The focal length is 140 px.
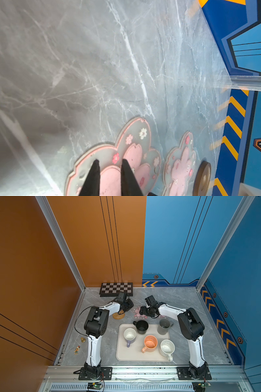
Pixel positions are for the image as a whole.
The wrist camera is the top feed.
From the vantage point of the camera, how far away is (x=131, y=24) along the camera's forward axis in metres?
0.141

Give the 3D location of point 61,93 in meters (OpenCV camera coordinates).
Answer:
(-0.053, -0.004, 0.095)

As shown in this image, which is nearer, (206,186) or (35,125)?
(35,125)

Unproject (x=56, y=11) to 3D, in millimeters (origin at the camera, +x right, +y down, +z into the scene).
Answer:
(-51, -56, 84)

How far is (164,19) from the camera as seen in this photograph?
18.7cm

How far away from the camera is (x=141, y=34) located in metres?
0.154

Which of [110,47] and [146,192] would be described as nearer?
[110,47]

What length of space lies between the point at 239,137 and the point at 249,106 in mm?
126

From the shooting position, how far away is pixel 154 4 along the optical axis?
16.5 cm

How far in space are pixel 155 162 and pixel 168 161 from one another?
0.043m

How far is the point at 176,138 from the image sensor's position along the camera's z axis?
267mm

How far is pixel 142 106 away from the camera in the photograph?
0.175 meters

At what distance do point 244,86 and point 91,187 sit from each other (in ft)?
2.486

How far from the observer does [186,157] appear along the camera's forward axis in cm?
31.5

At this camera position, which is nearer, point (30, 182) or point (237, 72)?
point (30, 182)

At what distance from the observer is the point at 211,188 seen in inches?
22.48

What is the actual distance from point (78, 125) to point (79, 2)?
0.092 m
